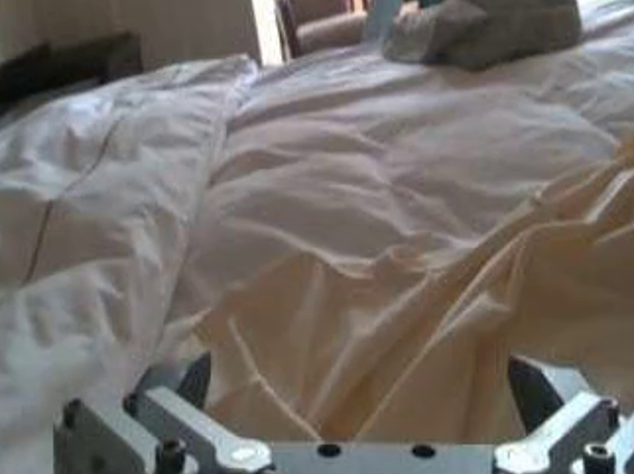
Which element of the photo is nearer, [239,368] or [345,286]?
[239,368]

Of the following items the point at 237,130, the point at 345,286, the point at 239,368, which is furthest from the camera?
the point at 237,130

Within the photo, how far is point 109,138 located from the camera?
3.476ft

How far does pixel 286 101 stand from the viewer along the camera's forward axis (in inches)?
51.07

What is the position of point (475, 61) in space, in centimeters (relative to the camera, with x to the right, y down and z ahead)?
(31.9, -26.6, 126.4)

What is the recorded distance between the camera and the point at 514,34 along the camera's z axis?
123.2 centimetres

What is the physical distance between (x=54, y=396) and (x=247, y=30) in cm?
308.4

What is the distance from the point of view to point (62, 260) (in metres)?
0.718

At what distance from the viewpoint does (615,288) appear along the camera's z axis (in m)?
0.514

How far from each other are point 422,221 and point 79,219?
404 mm

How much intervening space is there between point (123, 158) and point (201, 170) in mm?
127

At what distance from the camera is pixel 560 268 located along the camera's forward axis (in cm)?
54.0

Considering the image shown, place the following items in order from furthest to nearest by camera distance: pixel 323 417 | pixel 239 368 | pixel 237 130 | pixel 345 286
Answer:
pixel 237 130 → pixel 345 286 → pixel 239 368 → pixel 323 417

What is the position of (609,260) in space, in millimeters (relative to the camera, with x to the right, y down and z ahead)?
(241, 14, 524)

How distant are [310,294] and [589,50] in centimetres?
74.5

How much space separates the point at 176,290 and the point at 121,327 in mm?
113

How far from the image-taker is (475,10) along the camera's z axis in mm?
1339

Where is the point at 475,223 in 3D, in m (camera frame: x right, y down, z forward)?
(0.177, -0.013, 0.713)

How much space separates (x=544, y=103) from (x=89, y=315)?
0.686m

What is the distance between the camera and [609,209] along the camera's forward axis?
21.93 inches

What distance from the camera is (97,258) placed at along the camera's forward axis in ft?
2.326

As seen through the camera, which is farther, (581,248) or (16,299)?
(16,299)

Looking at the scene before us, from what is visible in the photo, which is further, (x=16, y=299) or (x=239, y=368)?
(x=16, y=299)
